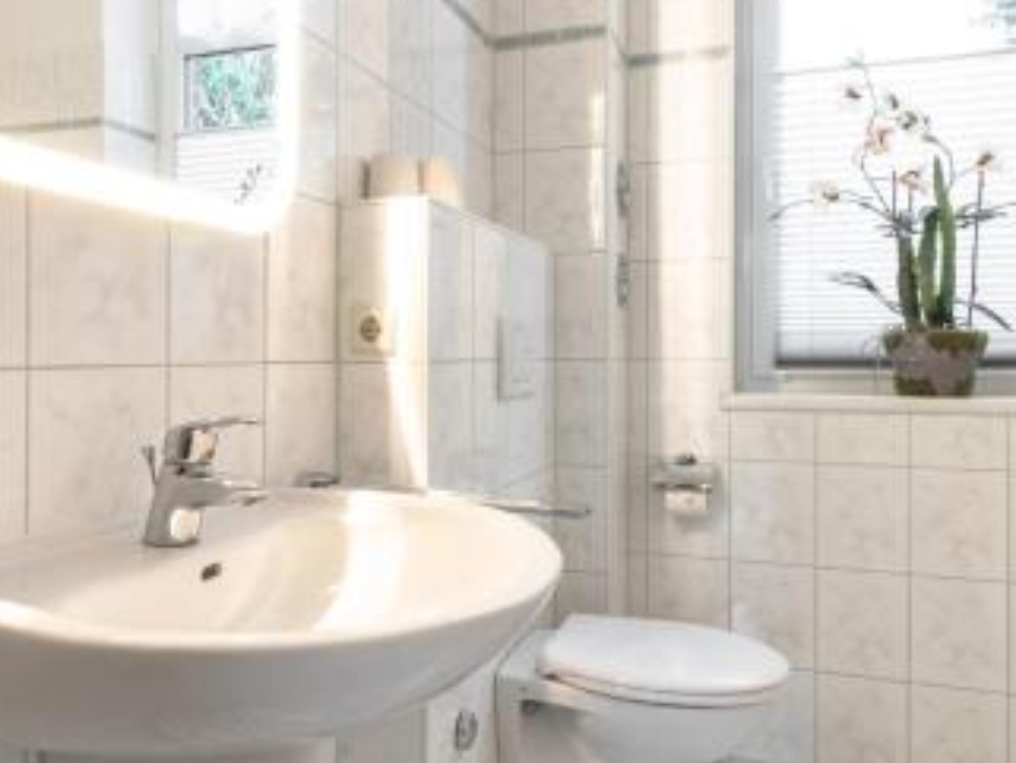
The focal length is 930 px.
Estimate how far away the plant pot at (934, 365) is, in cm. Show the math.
Edges: (882, 345), (986, 347)
Real size ≈ 22.9 cm
Apparent size = sqrt((986 - 882)^2 + (347 - 345)^2) = 104 px
Depth = focal length * real size / apparent size = 930 * 22.9 / 104 = 204.8 cm
